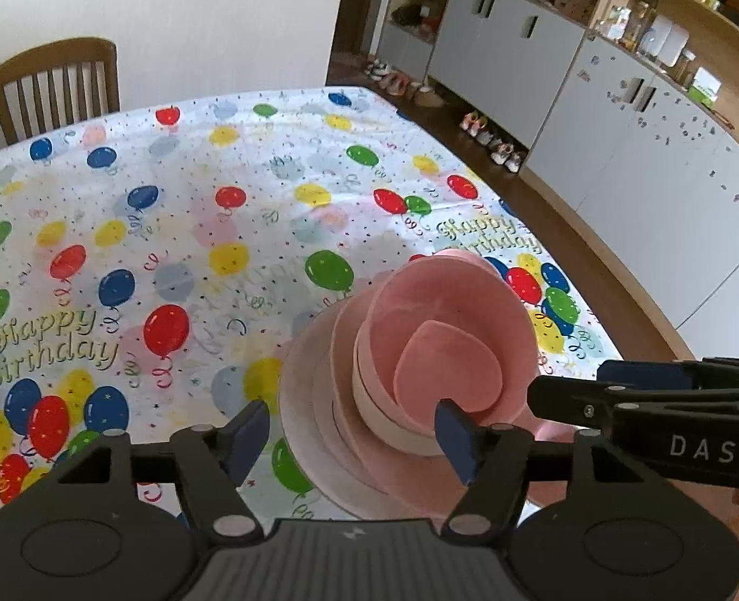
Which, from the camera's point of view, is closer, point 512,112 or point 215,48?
point 215,48

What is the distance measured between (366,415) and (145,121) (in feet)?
1.78

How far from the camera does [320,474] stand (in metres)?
0.24

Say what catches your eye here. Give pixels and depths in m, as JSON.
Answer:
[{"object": "wooden chair", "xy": [57, 83], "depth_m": 0.787}]

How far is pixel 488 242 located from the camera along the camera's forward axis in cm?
48.2

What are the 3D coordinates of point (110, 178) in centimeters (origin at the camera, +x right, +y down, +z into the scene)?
(-32.5, -15.8, 41.5)

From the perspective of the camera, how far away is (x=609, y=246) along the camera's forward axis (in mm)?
1794

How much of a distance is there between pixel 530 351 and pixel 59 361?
372mm

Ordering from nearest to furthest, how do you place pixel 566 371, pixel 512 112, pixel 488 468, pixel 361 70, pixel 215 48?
pixel 488 468 → pixel 566 371 → pixel 215 48 → pixel 512 112 → pixel 361 70

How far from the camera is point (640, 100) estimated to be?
53.84 inches

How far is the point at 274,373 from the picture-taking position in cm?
31.5

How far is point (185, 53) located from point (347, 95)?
2.485 ft

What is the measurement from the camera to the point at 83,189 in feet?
1.29

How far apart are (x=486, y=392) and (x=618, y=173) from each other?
1909 millimetres

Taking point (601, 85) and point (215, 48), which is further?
point (601, 85)

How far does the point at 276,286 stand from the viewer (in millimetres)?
369

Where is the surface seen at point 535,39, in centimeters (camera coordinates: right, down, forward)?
(91.3, -141.6, 170.4)

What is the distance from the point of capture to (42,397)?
0.804 feet
